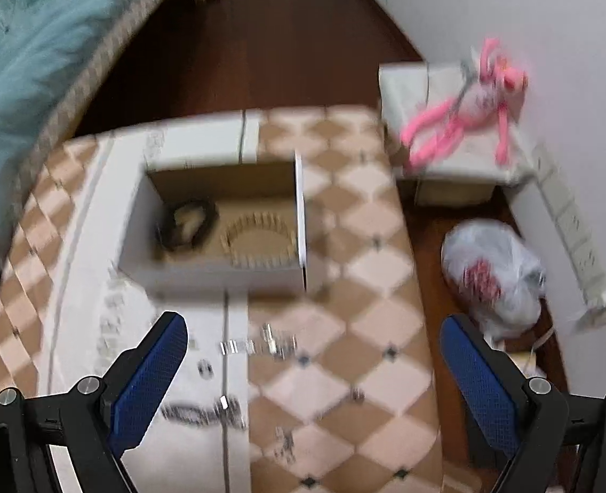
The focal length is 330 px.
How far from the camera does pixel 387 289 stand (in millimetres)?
331

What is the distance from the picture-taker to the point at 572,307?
56.2cm

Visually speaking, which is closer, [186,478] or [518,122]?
[186,478]

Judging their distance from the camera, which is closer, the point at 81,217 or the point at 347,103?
the point at 81,217

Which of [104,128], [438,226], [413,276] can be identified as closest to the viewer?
[413,276]

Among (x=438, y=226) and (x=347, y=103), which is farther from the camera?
(x=347, y=103)

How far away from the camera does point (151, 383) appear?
0.270ft

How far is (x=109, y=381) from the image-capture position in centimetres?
7.1

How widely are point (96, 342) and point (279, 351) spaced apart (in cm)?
21.0

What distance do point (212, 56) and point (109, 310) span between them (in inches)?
55.94

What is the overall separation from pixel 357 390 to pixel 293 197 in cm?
22.4

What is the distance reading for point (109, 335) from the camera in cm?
31.3

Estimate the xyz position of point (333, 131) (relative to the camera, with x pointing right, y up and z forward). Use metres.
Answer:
(0.042, 0.160, 0.439)

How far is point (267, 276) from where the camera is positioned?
0.960ft

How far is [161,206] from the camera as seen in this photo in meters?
0.37

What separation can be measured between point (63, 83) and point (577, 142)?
113.0 cm

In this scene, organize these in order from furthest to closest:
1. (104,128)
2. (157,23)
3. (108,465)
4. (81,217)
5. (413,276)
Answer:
(157,23), (104,128), (81,217), (413,276), (108,465)

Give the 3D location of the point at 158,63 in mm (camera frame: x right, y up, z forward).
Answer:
(-736, 899, 1351)

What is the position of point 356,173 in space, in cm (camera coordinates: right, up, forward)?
(6.7, 9.1, 40.2)

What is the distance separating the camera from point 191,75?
127.4cm

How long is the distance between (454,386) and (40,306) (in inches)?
32.19

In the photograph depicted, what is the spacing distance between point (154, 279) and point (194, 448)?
0.557ft

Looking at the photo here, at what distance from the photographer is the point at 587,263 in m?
0.51
